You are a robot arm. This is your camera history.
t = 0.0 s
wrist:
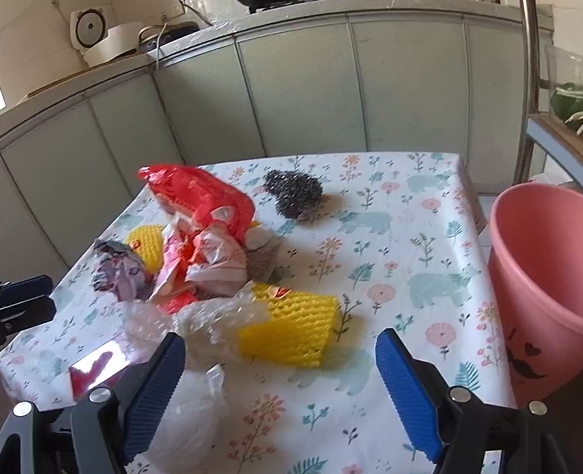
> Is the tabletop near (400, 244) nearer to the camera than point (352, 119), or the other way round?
The tabletop near (400, 244), it seems.
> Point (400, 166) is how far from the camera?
Somewhere near 37.6 centimetres.
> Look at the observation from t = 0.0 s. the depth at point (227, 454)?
The depth is 14.7 centimetres.
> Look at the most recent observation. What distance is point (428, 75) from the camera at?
82.5 centimetres from the camera.
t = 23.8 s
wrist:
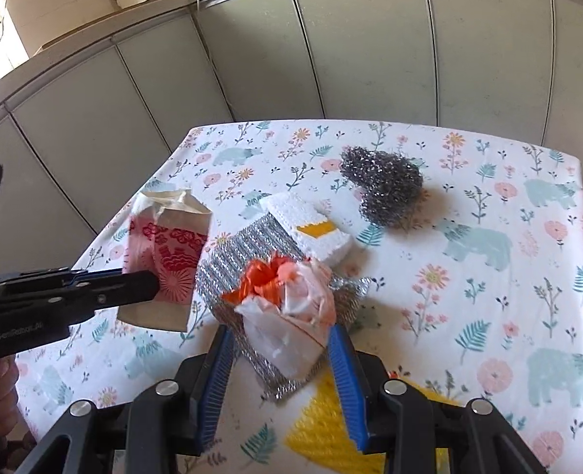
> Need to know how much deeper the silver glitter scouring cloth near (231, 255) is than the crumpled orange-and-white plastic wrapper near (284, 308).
8.8 centimetres, approximately.
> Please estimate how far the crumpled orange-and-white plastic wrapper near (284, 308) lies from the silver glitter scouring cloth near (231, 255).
They're about 10.1 centimetres apart.
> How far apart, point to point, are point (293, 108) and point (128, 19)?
Around 65.3 centimetres.
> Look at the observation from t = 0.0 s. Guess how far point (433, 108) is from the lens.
That's 89.6 centimetres.
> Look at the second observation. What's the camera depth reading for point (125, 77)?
Approximately 65.5 centimetres.
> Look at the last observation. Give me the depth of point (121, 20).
Around 56.9 centimetres.
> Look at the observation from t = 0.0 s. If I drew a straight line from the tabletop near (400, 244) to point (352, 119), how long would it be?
Roughly 85.0 centimetres in a straight line.
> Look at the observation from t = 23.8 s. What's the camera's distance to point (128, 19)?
About 58.7 centimetres.
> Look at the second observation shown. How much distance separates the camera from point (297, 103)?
Approximately 100.4 centimetres.
